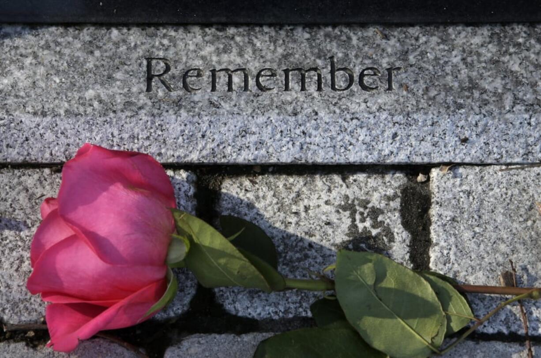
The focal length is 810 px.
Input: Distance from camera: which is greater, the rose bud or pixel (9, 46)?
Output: Pixel (9, 46)
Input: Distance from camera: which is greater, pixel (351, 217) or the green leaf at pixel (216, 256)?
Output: Pixel (351, 217)
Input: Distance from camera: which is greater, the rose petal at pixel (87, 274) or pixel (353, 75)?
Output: Pixel (353, 75)
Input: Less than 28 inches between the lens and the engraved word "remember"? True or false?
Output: True
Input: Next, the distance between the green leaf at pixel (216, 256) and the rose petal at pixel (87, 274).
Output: 2.3 inches
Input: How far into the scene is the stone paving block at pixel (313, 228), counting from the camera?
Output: 17.4 inches
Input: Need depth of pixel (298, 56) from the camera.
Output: 17.6 inches
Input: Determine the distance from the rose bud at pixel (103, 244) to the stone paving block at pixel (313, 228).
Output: 5.2 inches
